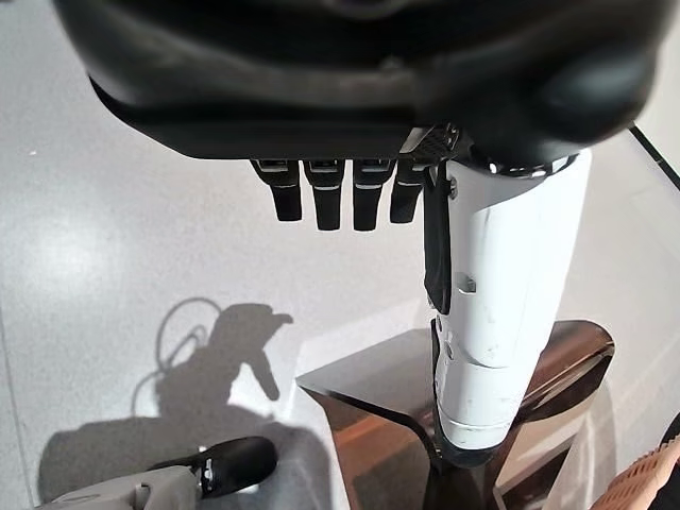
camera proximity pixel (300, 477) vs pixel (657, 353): pixel (300, 477)
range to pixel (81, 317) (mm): 521
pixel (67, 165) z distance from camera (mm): 611
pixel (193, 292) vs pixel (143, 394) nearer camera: pixel (143, 394)
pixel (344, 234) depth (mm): 760
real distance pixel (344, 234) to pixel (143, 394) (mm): 458
